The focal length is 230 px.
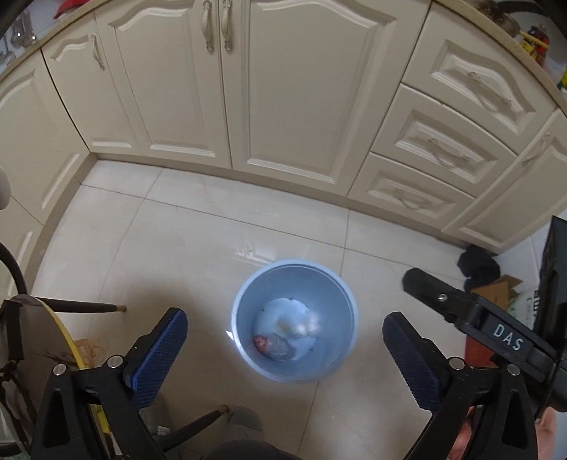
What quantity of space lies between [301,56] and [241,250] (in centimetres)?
53.3

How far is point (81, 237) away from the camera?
64.6 cm

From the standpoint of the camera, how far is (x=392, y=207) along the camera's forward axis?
0.632 metres

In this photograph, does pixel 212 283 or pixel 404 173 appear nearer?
pixel 404 173

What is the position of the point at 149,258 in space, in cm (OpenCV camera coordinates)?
(-41.6, 8.7, 64.8)

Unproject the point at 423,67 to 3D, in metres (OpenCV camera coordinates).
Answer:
(0.237, -0.278, 0.279)

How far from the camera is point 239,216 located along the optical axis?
2.441 ft

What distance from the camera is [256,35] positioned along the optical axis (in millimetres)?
321

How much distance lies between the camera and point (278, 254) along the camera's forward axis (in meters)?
0.697

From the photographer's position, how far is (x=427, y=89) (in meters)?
0.312

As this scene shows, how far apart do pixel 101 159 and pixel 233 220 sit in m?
0.735

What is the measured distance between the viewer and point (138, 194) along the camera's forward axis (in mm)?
749

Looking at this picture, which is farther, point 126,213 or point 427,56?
point 126,213

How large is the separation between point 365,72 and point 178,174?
2.322 ft

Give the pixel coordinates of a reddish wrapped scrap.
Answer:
(271, 345)

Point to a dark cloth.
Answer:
(475, 266)

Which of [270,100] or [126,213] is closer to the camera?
[270,100]

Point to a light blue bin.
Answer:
[245, 344]

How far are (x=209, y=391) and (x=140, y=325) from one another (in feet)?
0.895

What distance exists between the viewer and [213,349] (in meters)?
0.559
